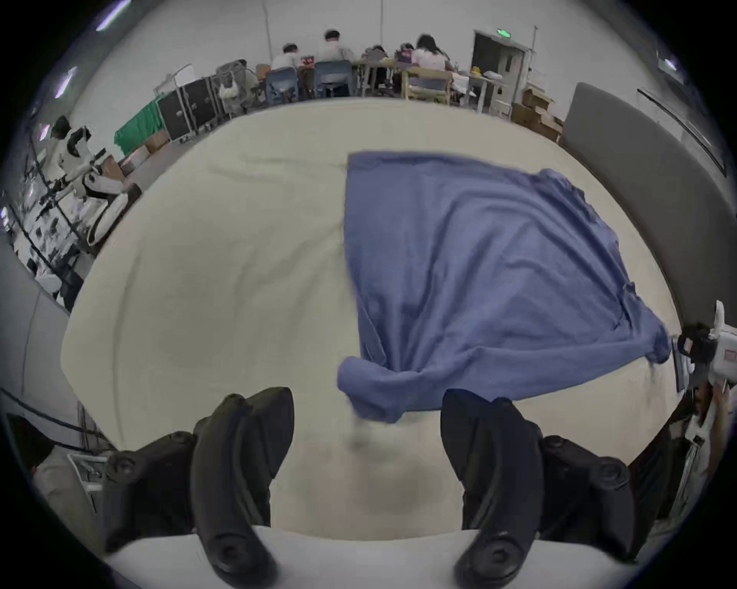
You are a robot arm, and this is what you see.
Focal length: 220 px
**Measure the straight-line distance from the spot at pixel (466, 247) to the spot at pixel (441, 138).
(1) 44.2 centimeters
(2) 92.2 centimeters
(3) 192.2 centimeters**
1

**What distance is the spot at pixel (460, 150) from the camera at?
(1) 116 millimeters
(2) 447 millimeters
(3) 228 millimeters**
2

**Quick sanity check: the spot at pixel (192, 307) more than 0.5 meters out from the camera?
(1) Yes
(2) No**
2

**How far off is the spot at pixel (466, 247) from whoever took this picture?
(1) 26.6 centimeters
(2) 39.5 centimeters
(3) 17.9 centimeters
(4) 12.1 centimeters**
1

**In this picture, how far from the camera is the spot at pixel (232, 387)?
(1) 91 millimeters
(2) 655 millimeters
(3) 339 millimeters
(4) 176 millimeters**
4

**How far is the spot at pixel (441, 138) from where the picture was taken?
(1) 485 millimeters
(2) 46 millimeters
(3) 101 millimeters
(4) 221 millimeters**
1

